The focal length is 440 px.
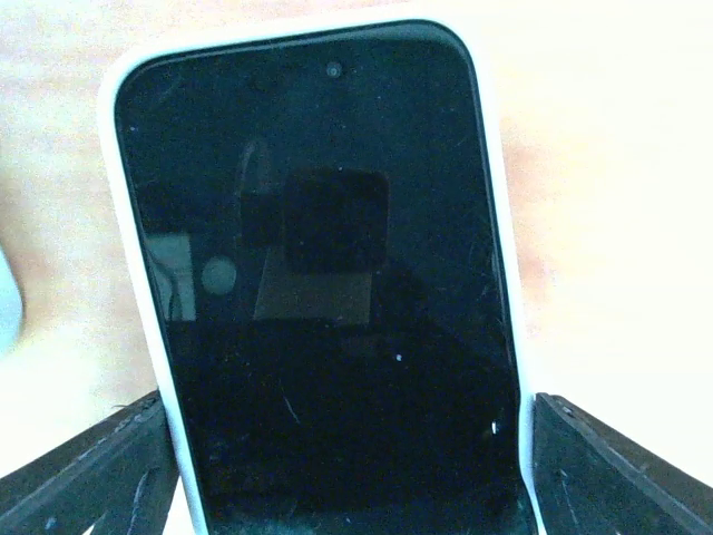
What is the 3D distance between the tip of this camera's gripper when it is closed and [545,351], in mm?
48

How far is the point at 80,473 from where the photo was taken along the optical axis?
66mm

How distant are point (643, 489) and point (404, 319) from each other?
0.149ft

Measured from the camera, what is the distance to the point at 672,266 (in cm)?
10.1

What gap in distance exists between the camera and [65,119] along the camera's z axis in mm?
100

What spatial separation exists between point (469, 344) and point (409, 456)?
0.086ft

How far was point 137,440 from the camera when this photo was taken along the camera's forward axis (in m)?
0.083

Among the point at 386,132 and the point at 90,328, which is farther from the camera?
the point at 90,328

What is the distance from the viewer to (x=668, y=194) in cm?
9.9

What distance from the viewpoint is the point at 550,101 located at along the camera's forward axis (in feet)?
0.320

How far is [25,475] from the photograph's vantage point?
6.1 cm

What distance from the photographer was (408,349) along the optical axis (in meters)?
0.087

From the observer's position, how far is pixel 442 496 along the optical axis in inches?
3.56

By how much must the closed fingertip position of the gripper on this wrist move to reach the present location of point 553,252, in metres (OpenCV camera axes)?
(0.046, -0.037, 0.005)

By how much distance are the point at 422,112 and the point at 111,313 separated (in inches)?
3.34

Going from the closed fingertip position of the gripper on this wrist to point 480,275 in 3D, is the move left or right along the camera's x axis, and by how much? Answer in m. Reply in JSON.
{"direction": "right", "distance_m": 0.025}

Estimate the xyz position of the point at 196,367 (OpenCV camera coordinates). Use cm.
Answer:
(-3.1, 2.0, 8.5)

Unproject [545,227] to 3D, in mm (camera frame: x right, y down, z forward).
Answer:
(44, -8, 100)

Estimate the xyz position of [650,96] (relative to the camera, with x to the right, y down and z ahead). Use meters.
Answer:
(0.067, -0.038, 0.097)

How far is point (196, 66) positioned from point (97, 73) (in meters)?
0.036

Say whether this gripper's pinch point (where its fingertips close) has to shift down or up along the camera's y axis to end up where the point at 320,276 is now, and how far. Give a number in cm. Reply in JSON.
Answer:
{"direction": "up", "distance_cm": 3.1}

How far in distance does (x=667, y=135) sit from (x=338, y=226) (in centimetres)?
7.9

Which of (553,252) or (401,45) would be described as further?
(553,252)
